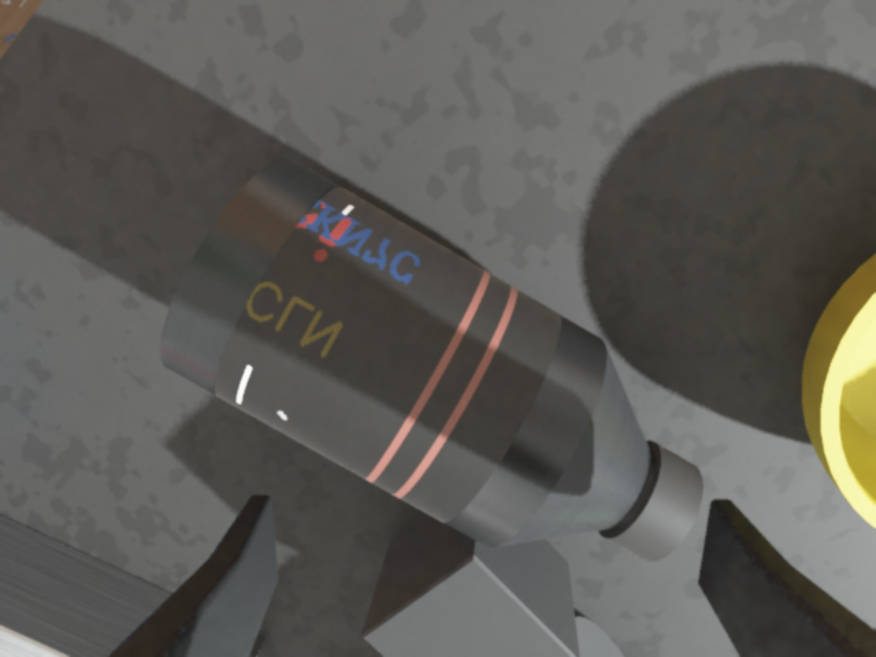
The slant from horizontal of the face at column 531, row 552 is 90°.
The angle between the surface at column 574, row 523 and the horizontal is 39°.
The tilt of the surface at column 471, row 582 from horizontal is 0°.
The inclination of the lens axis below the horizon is 72°.
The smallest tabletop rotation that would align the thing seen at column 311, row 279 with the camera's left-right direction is 29°.
